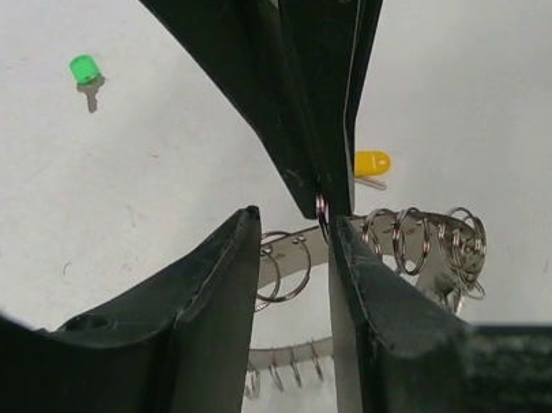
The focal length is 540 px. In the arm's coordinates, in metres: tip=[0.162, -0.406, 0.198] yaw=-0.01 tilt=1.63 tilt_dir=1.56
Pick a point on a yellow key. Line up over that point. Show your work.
Yellow key: at (371, 162)
Going straight down, the gripper lands at: (291, 224)
Offset right in the image ≈ 0.028 m
Offset up in the image ≈ 0.177 m
Image right, in the arm's axes = (cos(yaw), sin(yaw)) = (cos(-0.01), sin(-0.01)) = (1.000, -0.010)
Image up, in the arm's axes = (-sin(yaw), cos(yaw)) = (0.010, 1.000)
Move = offset right × image right + offset up × image up = 0.028 × (1.000, -0.010) + 0.177 × (0.010, 1.000) = (0.030, 0.177) m
New position = tip + move = (0.162, -0.406) + (0.030, 0.177) = (0.192, -0.229) m
Distance to move = √(0.030² + 0.177²) = 0.180 m
Lined up before moving (within 0.02 m)? 0.180 ≥ 0.02, so no
